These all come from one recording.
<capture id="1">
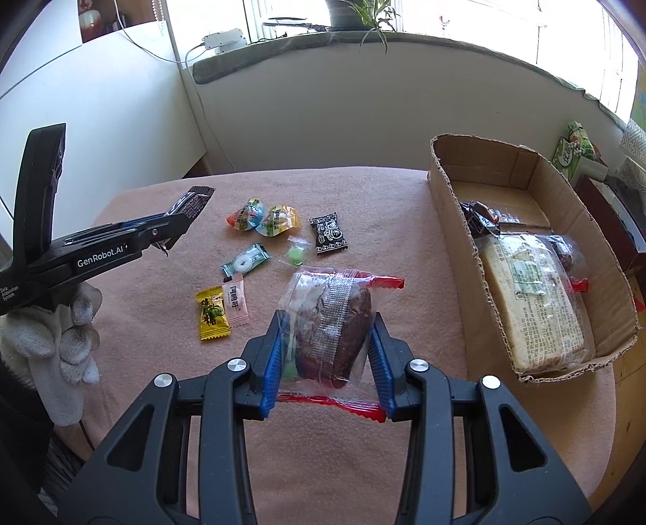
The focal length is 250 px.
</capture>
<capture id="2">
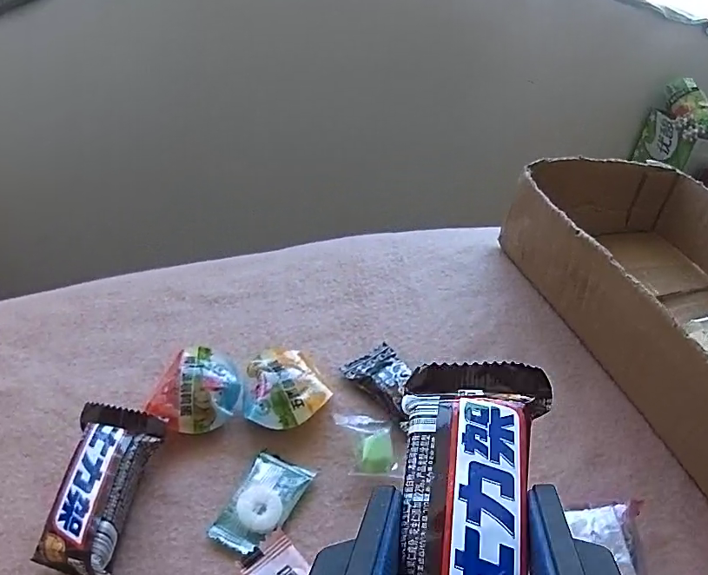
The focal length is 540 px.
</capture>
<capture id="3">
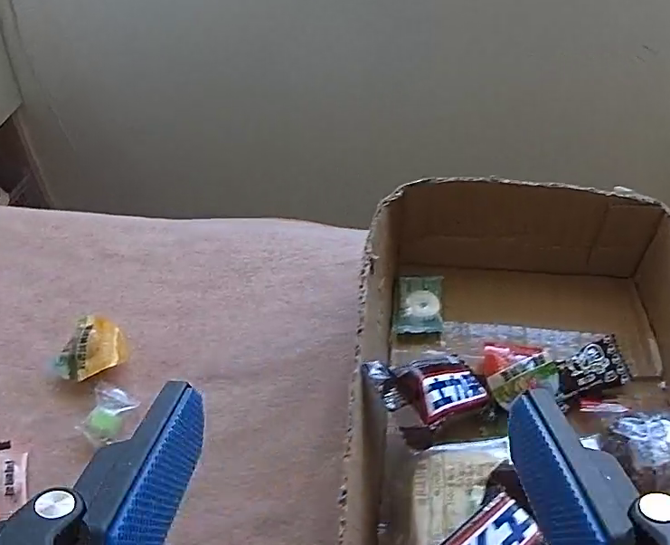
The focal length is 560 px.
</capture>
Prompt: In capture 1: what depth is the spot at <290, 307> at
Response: Around 103 millimetres

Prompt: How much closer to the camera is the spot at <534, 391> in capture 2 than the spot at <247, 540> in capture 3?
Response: 96 millimetres

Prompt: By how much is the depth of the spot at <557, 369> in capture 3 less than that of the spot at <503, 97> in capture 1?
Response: 175 millimetres

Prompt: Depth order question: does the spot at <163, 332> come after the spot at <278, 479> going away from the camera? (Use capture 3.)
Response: Yes

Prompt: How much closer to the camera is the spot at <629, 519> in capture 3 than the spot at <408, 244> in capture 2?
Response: 268 millimetres

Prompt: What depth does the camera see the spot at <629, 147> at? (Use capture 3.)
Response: Around 680 millimetres

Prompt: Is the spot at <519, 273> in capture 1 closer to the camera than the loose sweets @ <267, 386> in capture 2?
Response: Yes

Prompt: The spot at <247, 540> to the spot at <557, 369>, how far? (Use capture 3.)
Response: Around 171 millimetres

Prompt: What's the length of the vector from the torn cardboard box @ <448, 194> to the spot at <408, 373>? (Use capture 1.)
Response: Around 152 millimetres

